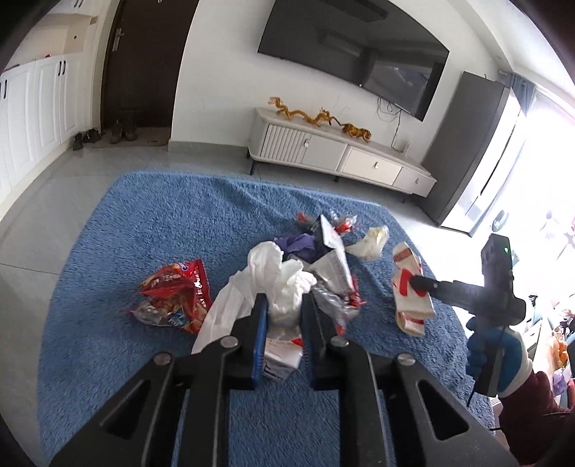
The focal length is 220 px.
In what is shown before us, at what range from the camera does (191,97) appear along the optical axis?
45.97 inches

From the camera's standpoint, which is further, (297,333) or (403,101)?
(403,101)

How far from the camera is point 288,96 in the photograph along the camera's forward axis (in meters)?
1.30

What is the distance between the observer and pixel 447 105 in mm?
1477

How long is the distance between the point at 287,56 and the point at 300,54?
9.1 cm

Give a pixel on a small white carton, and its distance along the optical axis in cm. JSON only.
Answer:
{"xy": [282, 354], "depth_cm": 15.4}

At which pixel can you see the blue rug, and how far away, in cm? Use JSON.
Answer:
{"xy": [151, 223], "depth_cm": 25.9}

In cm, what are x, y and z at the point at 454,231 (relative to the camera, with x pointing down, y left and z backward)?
(-11.6, -192.8, -197.0)

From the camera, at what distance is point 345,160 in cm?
148.7

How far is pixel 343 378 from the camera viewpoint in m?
0.06

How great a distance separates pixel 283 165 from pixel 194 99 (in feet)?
2.75

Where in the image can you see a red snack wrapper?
(174, 295)

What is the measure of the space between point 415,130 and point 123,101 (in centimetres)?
285.9

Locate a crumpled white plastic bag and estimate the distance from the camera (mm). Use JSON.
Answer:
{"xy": [277, 280], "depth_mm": 131}

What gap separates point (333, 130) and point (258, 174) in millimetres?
622

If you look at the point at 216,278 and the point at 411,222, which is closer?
the point at 216,278

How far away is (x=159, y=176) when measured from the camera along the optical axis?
33.4 centimetres

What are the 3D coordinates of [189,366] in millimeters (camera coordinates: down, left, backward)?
(46, 35, -66)

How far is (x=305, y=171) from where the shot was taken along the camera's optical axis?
167.2 centimetres

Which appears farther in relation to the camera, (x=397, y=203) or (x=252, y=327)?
(x=397, y=203)

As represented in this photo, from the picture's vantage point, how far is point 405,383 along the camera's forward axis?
2.07 inches
